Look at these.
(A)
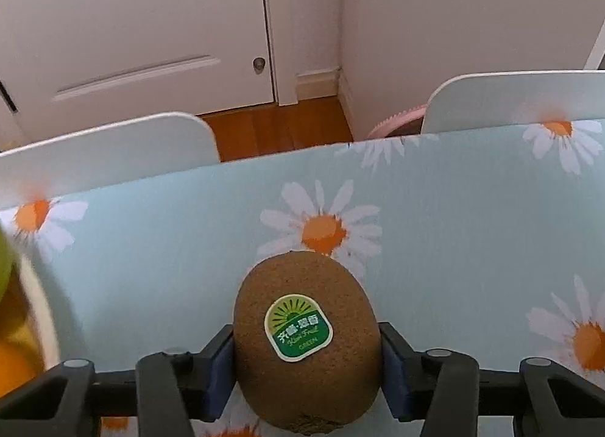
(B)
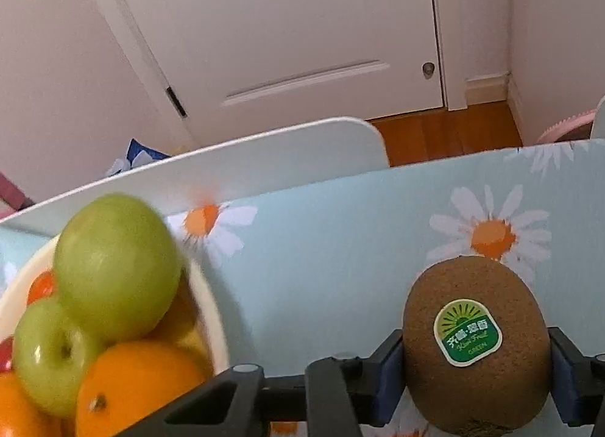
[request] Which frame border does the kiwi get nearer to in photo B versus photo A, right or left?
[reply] right
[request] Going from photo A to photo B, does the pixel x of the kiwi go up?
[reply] yes
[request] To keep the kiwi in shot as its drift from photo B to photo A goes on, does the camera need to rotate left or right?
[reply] left
